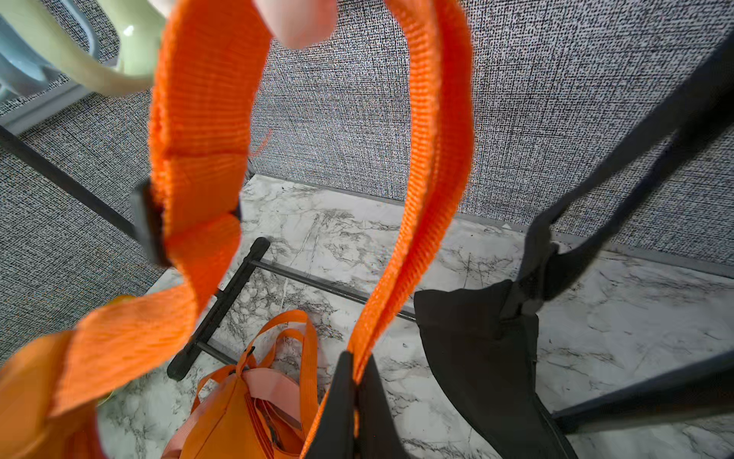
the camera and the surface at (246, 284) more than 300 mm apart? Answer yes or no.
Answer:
yes
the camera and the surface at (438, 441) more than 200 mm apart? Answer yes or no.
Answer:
yes
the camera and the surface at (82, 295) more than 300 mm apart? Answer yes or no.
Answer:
yes
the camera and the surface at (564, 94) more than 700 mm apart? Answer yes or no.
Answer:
no
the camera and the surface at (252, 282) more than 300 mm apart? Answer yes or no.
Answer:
yes
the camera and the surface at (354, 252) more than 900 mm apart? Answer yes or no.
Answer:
no
